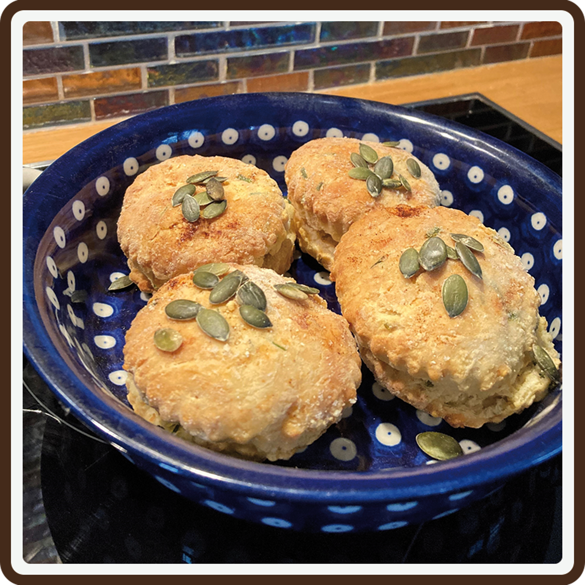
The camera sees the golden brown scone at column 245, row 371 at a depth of 0.254 meters.
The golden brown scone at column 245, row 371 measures 0.068 meters across.
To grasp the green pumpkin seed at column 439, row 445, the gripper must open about 0.009 meters.
